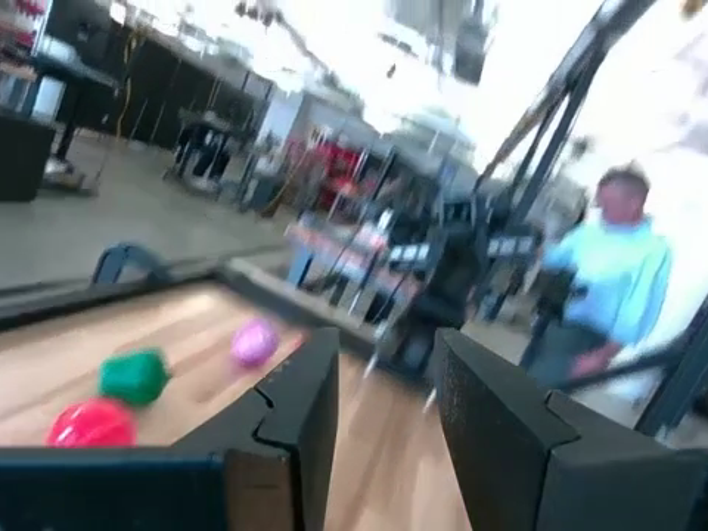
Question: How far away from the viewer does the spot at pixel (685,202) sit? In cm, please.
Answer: 297.3

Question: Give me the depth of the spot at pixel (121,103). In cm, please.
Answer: 411.4

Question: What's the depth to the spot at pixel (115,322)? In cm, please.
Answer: 54.5

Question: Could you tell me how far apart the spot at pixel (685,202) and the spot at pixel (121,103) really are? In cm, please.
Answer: 436.0

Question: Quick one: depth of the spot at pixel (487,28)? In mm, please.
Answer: 4118

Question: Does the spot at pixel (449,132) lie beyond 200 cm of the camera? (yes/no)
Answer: Yes.

